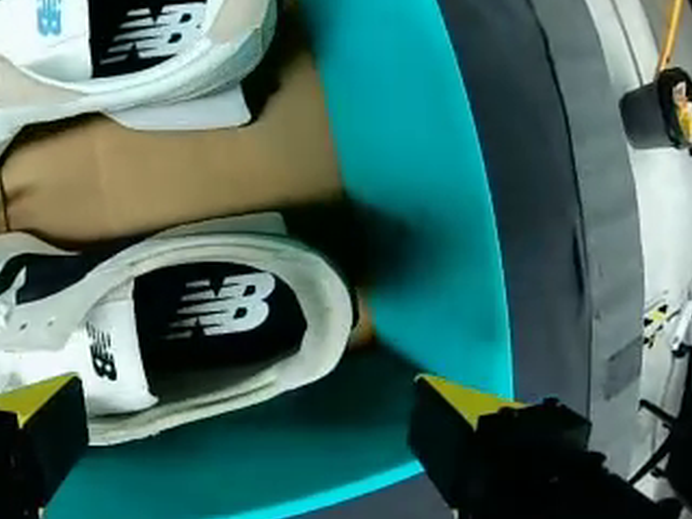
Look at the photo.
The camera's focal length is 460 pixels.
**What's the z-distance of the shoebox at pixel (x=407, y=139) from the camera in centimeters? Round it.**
19 centimetres

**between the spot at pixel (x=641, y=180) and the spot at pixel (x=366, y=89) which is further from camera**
the spot at pixel (x=641, y=180)

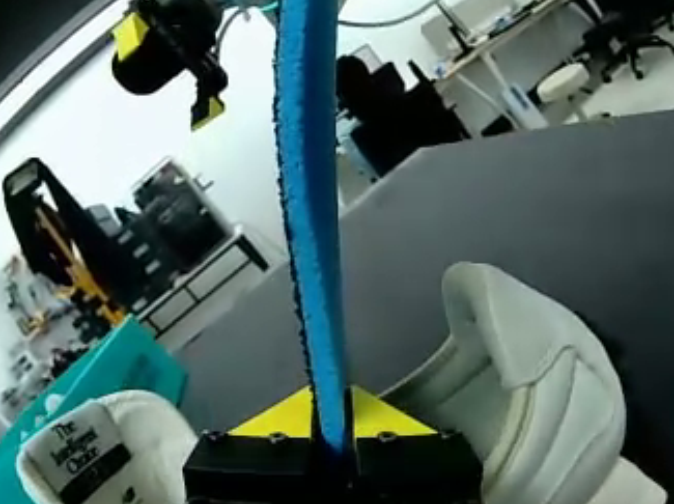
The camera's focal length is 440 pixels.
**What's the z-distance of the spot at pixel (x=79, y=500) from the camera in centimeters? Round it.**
11 centimetres

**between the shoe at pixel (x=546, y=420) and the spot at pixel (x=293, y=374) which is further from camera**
the spot at pixel (x=293, y=374)

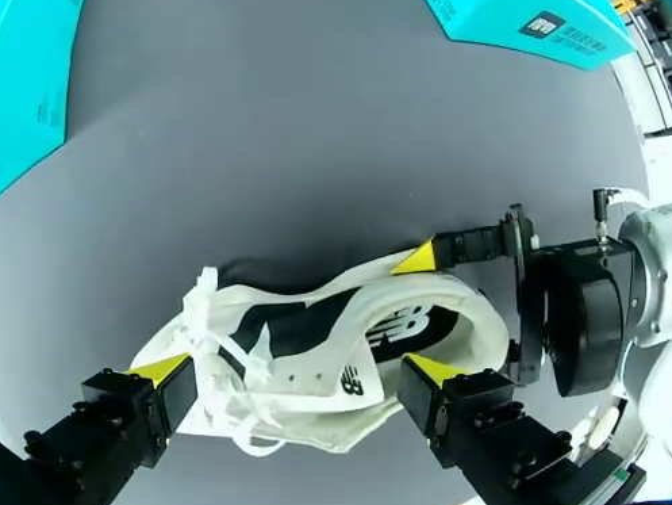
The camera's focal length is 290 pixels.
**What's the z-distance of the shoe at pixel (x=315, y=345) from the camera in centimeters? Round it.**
15 centimetres

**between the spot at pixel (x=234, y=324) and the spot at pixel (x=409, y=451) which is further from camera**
the spot at pixel (x=409, y=451)

